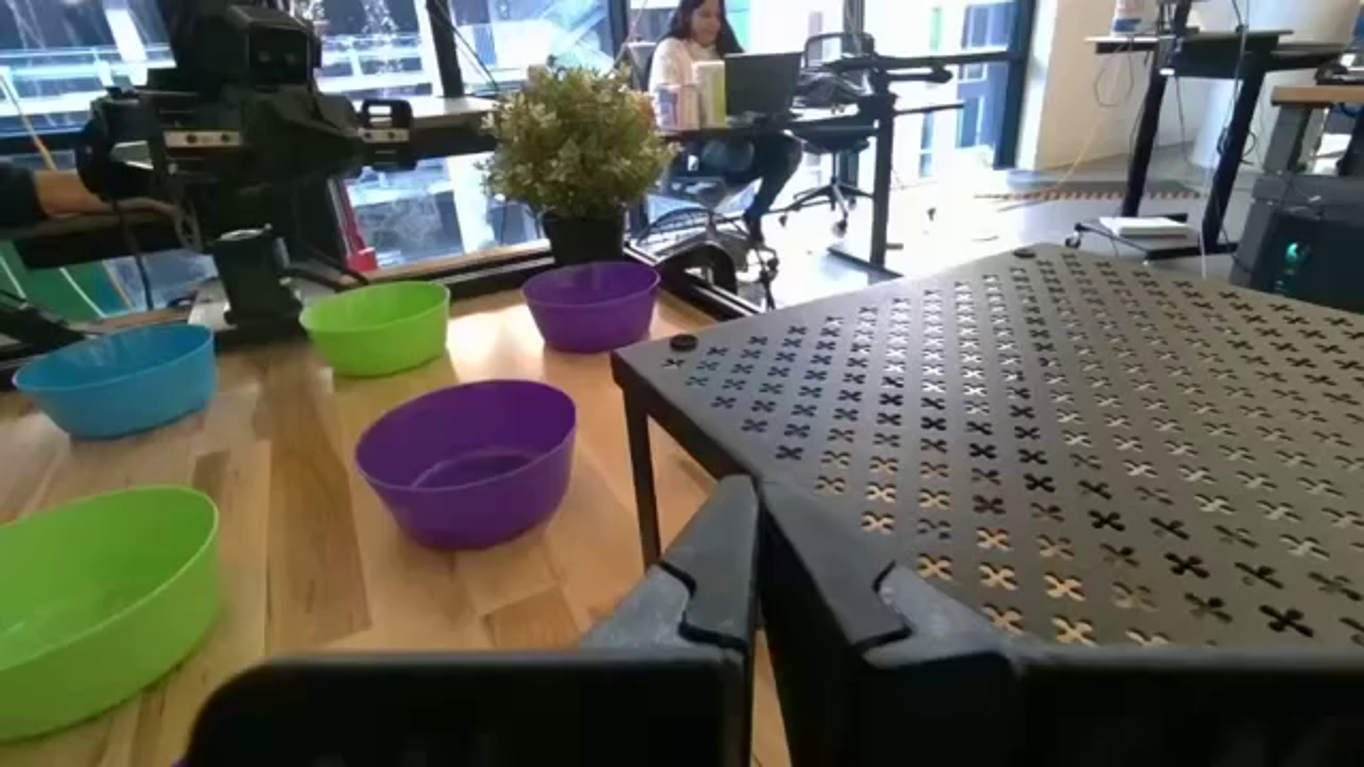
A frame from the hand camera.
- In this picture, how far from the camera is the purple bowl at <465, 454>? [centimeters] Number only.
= 43.1
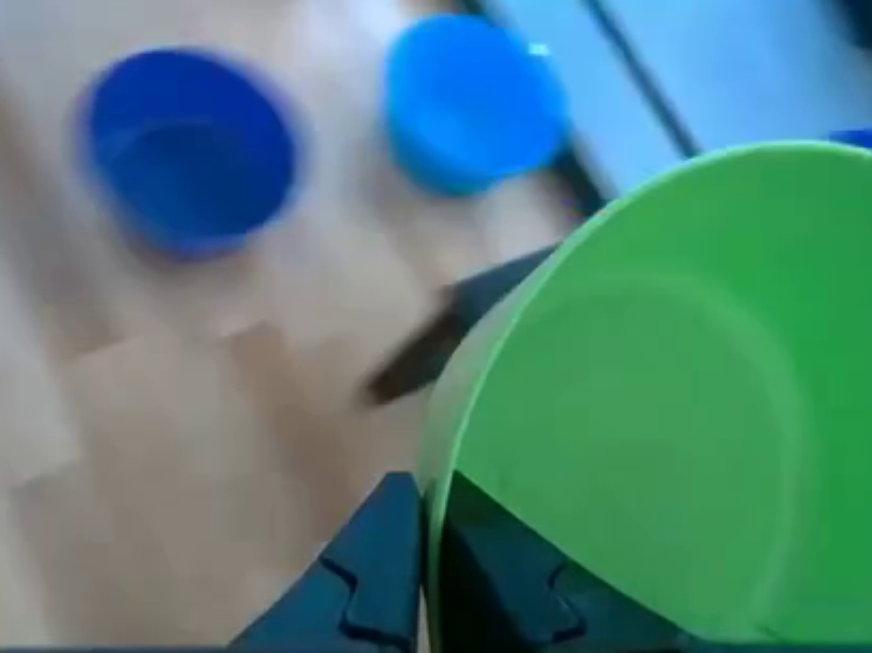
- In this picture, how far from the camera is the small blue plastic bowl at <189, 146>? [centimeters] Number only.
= 41.2
